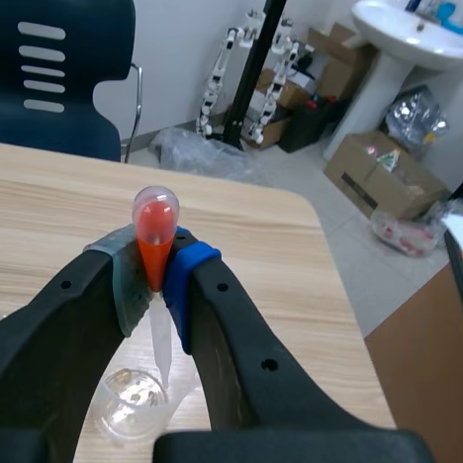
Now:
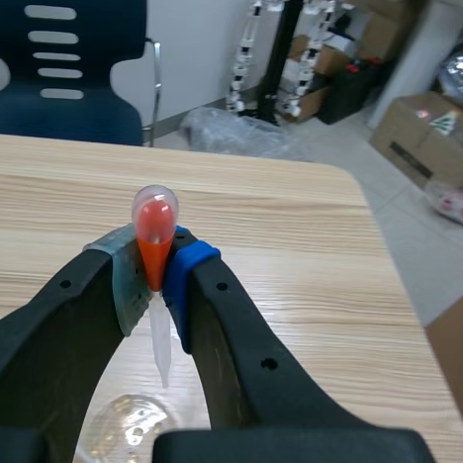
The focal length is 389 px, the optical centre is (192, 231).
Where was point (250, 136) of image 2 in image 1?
[217, 158]
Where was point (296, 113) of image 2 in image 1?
[260, 140]
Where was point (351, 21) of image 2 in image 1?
[312, 61]
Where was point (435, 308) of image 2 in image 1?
[375, 325]
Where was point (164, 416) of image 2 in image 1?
[158, 387]
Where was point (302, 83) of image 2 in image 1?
[266, 113]
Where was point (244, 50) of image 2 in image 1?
[215, 79]
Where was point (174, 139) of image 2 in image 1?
[145, 156]
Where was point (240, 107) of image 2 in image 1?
[209, 130]
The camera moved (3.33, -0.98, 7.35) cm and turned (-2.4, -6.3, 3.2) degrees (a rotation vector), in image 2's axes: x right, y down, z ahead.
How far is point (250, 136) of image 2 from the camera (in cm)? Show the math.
Match in image 1: (217, 158)
Lens distortion: small
With the camera's turn undone = (217, 158) rotated by (2.4, 6.3, -3.2) degrees = (256, 137)
Shift in x = 256 - 250 = 6 px, too small to triangulate
Depth by eye ~ 162.9 cm
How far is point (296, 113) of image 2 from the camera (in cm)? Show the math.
Match in image 1: (260, 140)
Lens distortion: small
With the camera's turn undone = (260, 140) rotated by (2.4, 6.3, -3.2) degrees = (300, 115)
Shift in x = 300 - 296 = 4 px, too small to triangulate
Depth by eye ~ 176.9 cm
